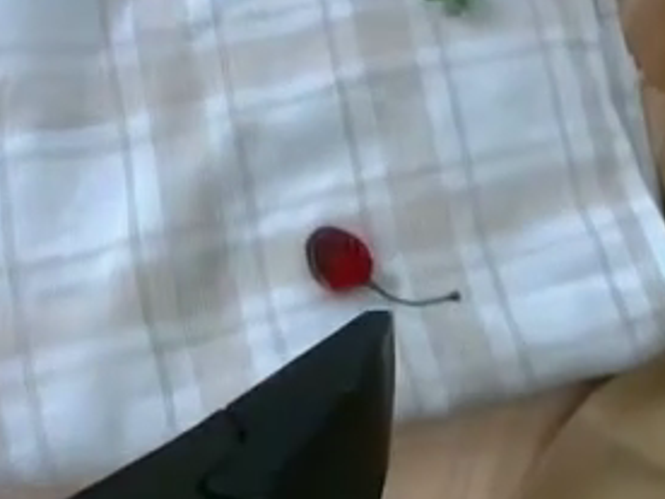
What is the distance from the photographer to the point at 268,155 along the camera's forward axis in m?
0.28

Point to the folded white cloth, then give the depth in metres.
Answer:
[268, 138], 0.281 metres

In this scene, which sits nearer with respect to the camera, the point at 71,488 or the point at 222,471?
the point at 222,471

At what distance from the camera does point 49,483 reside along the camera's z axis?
10.45 inches

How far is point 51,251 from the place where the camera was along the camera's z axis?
27.4 cm

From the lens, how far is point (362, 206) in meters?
0.28

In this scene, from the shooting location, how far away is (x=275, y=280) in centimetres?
27.3

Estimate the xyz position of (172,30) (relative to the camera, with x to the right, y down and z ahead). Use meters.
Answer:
(-0.056, -0.079, 0.292)

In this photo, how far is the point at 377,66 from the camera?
0.927 feet

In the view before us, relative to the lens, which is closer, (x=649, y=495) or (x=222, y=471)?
(x=222, y=471)

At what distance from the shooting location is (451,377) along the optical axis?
263mm

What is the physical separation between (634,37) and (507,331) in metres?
0.14

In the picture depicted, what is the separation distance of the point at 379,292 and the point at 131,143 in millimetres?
99

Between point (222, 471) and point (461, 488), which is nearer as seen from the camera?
point (222, 471)

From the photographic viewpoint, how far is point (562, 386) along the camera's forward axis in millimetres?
275

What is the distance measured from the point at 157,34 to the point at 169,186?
0.06 metres

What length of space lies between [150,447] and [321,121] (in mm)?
120

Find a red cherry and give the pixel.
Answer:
(343, 259)

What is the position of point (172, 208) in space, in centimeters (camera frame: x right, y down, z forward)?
(-5.2, -1.4, 27.7)
